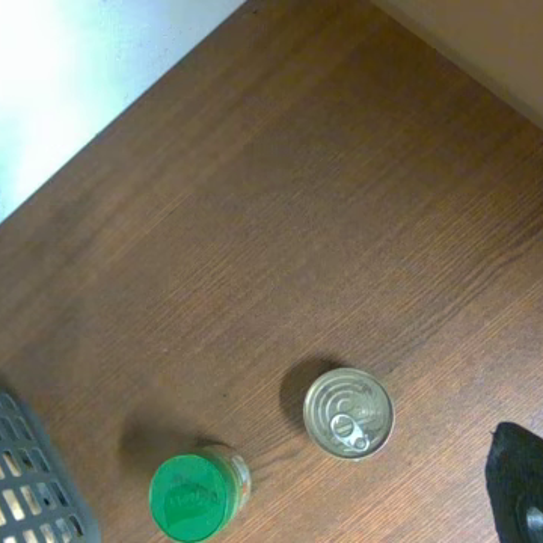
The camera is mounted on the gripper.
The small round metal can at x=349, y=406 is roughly 0.074 m across.
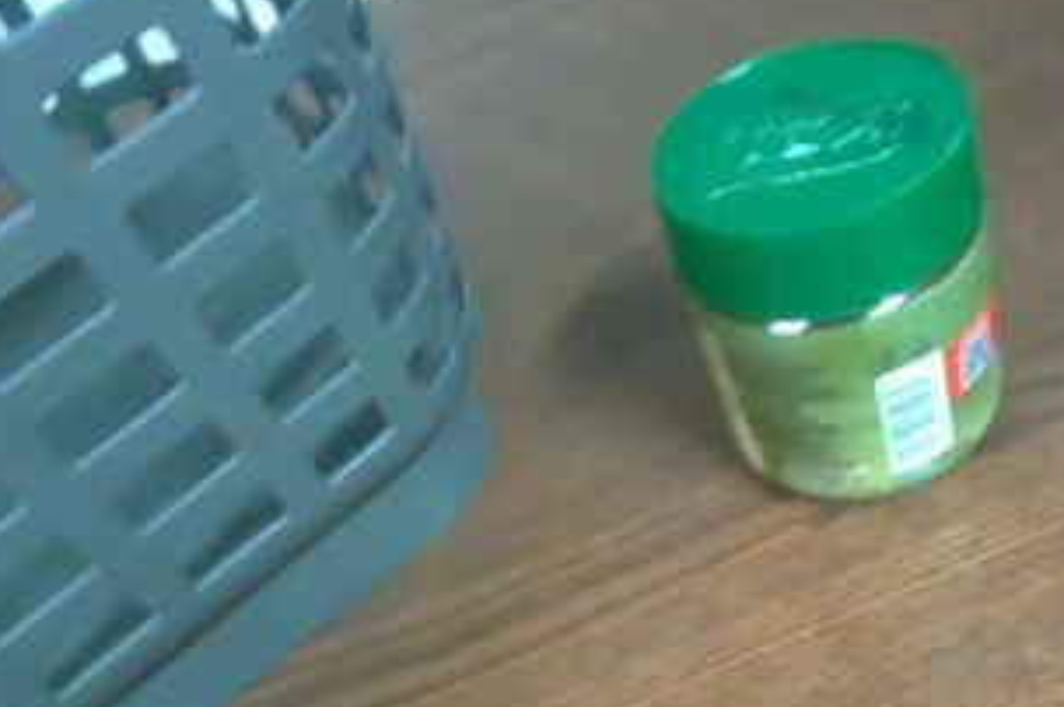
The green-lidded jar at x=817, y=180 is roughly 0.061 m across.
